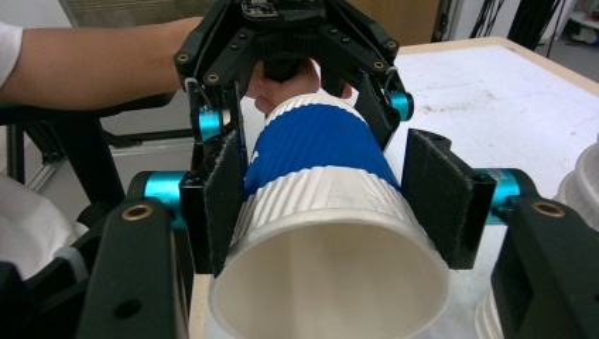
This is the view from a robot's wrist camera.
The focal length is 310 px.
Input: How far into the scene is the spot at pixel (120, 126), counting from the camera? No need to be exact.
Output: 71 inches
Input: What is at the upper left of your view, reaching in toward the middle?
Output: It is a person's bare arm.
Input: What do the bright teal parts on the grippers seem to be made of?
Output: They seem to be made of shiny coloured metal.
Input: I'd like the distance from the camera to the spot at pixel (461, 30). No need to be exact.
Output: 75 inches
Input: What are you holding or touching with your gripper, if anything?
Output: A white and blue paper cup
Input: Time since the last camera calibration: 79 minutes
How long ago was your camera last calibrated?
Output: My camera was last calibrated 79 minutes ago.
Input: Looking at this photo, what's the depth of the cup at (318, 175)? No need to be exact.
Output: 4 inches
